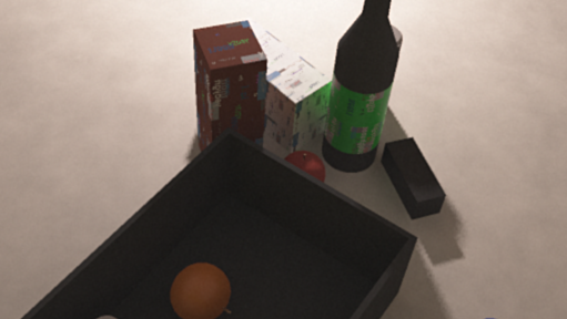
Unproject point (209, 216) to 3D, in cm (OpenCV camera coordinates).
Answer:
(-9.4, 7.2, 94.9)

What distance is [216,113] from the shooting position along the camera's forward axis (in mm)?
890

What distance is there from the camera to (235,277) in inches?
35.16

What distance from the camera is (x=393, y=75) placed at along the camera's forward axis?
0.899m

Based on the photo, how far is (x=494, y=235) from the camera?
95.8cm

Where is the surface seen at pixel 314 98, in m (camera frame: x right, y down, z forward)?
(0.041, -0.080, 0.979)

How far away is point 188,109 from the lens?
1.071 m

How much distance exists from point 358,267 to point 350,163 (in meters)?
0.160

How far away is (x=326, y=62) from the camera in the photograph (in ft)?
3.780

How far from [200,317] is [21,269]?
0.760ft

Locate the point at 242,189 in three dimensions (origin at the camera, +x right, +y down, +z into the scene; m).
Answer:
(-0.052, 0.039, 0.948)

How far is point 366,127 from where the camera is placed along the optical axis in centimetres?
94.5

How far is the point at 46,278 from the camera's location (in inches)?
34.72

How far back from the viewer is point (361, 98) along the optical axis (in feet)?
2.964
